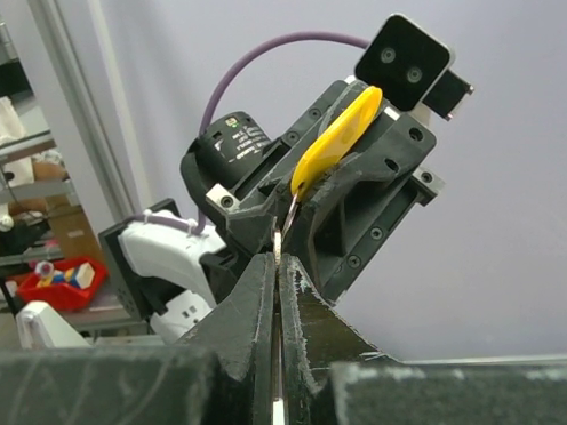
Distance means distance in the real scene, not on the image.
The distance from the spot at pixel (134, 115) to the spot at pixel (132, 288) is 0.305 m.
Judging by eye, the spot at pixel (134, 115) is 0.745 m from the camera.
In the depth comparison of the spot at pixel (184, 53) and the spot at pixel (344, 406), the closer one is the spot at pixel (344, 406).
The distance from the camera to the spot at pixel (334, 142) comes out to 0.154 m.
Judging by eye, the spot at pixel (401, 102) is 0.277 m from the camera.
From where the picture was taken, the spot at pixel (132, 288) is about 0.552 m away.
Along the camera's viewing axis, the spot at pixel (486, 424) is 0.031 m out.
